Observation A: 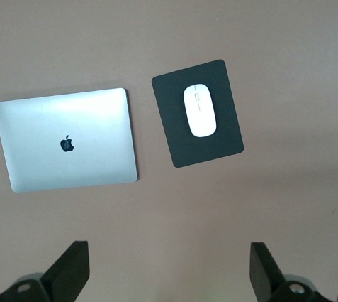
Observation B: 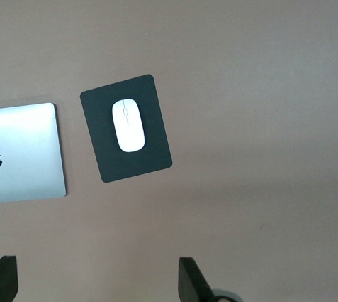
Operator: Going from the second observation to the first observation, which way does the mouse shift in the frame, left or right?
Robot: right
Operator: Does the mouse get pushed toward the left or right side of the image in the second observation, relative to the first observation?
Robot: left
